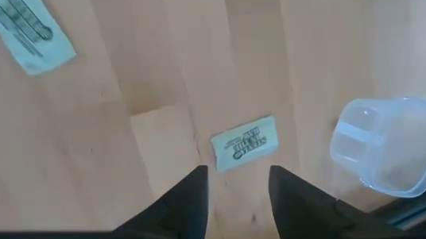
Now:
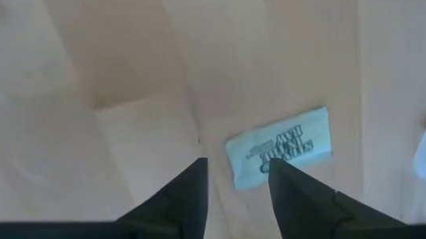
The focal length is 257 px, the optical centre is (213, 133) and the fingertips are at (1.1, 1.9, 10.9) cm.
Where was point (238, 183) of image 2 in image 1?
[219, 165]
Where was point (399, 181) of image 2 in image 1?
[322, 164]
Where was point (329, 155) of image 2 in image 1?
[277, 147]
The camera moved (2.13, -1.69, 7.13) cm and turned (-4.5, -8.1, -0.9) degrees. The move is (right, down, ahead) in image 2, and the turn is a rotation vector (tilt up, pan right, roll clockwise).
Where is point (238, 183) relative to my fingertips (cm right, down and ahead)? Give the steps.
Match in image 1: (219, 165)
Lens distortion: small
With the camera's turn undone = (219, 165) rotated by (4.5, 8.1, 0.9) degrees = (255, 145)
Shift in y = 145 − 183 = -38 px
Pixels from centre = 145 − 133 = 12 px
Depth = (focal length × move down − pixels from centre × move ahead) ÷ shift = (257 × (-1.69) − 12 × 7.13) ÷ (-38) = (-434.33 − 85.56) ÷ (-38) = -519.89 ÷ (-38) = 13.7 cm
Right of the camera = (x − centre x) × depth ÷ focal length = (238 − 213) × 13.7 ÷ 257 = 1.3 cm
Down from the camera = (y − centre y) × depth ÷ focal length = (183 − 133) × 13.7 ÷ 257 = 2.7 cm
From the fingertips = (right, down, depth) − fingertips = (1.3, 2.7, 13.7) − (1.1, 1.9, 10.9) = (0.2, 0.8, 2.8) cm
Between the fingers? no
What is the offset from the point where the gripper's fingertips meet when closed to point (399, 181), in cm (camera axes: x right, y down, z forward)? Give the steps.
Match in image 1: (322, 164)
Lens distortion: small
With the camera's turn undone = (322, 164) rotated by (4.5, 8.1, 0.9) degrees = (367, 147)
Shift in y = 147 − 181 = -34 px
Pixels from centre = 147 − 133 = 14 px
Depth = (focal length × move down − pixels from centre × move ahead) ÷ shift = (257 × (-1.69) − 14 × 7.13) ÷ (-34) = (-434.33 − 99.82) ÷ (-34) = -534.15 ÷ (-34) = 15.7 cm
Right of the camera ≈ 11.5 cm
Down from the camera ≈ 3.0 cm
From the fingertips = (right, down, depth) − fingertips = (11.5, 3.0, 15.7) − (1.1, 1.9, 10.9) = (10.4, 1.1, 4.8) cm
Between the fingers? no
